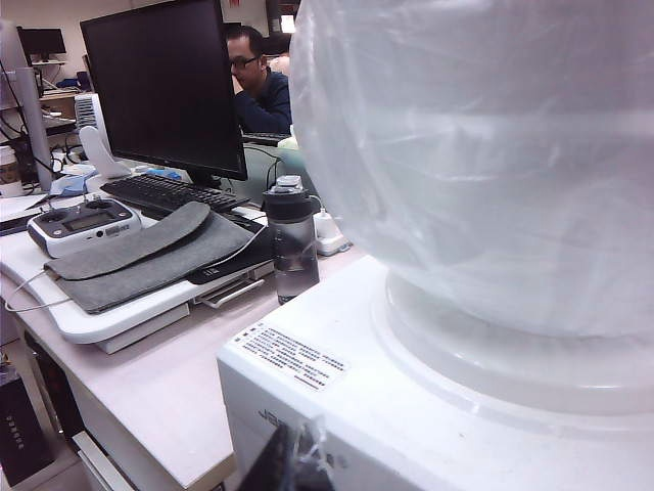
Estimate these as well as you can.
Query: nearer the camera? the point at (460, 69) or the point at (320, 163)
Result: The point at (460, 69).
Query: If I drew a straight line from the point at (460, 69) to the point at (66, 24), how long would it be in centimetres? A rough figure will do.
Result: About 692 cm.
Query: Are the camera and the point at (246, 15) separated by more than 1000 cm?
Result: No.
Query: How far back from the lens is the point at (26, 280) in centimetres? A rough figure will do.
Result: About 77 cm.
